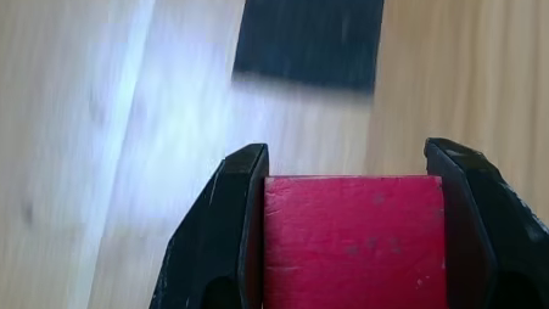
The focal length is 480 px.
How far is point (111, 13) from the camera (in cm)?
16.4
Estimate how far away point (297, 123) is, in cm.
15.8
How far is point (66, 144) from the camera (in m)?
0.15
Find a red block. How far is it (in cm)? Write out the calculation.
Location: (353, 242)
Endpoints: (264, 260), (443, 260)
Span in pixels = 443 − 264 = 179 px
Actual span ≈ 3.8 cm
Depth = focal length × actual span / span in pixels = 480 × 3.8 / 179 = 10.2 cm
